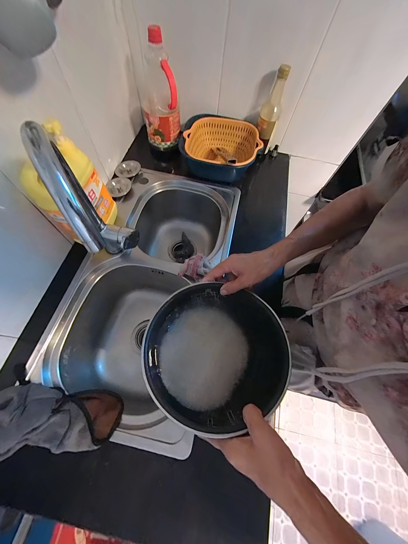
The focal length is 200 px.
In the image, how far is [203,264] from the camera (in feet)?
1.74

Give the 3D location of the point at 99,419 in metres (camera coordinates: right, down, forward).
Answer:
(-0.205, 0.291, 0.397)

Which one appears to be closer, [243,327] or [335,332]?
[335,332]

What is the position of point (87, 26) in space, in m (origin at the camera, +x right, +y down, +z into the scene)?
(-0.304, -0.640, 0.525)

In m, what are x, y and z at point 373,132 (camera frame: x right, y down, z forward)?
(0.730, -0.604, 0.869)

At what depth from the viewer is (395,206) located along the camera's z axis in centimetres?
23.2

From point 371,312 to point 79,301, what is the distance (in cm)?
60.0

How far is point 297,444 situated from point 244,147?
1446 mm

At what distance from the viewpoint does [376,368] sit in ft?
0.68

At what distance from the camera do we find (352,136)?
1.05 meters

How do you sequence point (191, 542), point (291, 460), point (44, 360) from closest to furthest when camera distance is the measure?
point (291, 460), point (191, 542), point (44, 360)

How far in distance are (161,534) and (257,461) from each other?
288mm

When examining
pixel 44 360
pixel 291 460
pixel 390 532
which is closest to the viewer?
pixel 291 460

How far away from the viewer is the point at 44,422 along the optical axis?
0.37m

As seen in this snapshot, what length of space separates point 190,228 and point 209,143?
0.32 metres

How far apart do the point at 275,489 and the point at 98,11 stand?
3.249 ft

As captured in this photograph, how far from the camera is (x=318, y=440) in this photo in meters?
1.10

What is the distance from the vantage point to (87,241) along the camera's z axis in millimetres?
245

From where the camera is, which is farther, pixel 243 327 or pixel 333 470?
pixel 333 470

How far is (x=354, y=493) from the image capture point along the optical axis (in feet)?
3.37

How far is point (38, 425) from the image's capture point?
1.189 feet

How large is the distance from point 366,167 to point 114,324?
4.464 ft

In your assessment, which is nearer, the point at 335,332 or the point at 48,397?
the point at 335,332
